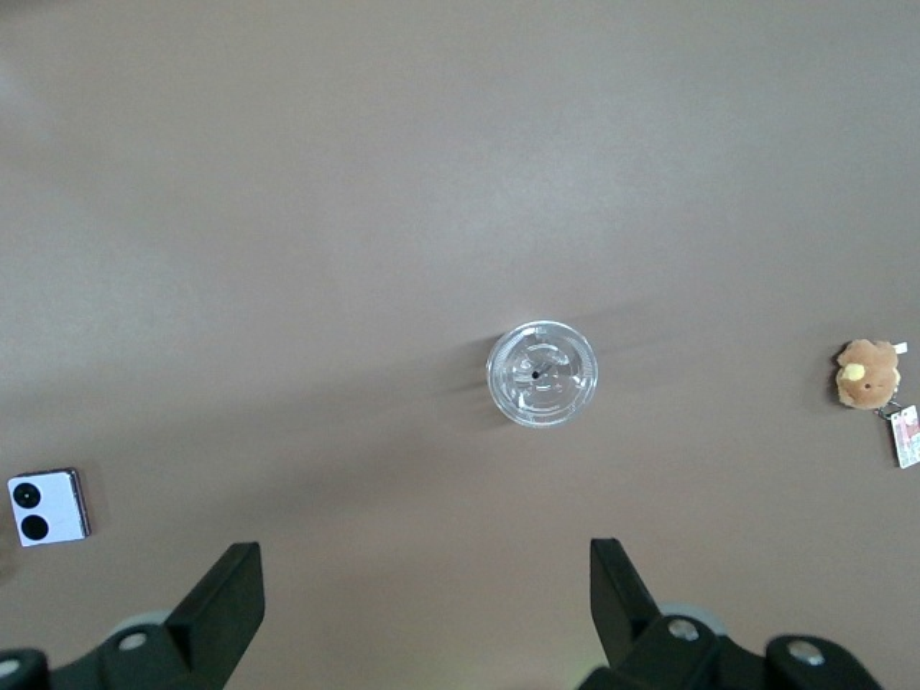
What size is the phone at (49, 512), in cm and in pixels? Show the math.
Physical span ≈ 8.6 cm
Edge pixels: (41, 472), (55, 542)
Span in pixels = √((55 - 41)² + (542 - 472)²) = 71 px
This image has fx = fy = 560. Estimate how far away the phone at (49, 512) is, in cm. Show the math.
Distance from the camera = focal length · physical span / span in pixels = 560 · 8.6 / 71 = 67.8 cm
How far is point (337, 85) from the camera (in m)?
0.601
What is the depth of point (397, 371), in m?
0.640
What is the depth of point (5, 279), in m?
0.629
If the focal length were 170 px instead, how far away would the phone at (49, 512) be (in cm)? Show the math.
Distance from the camera = focal length · physical span / span in pixels = 170 · 8.6 / 71 = 20.6 cm
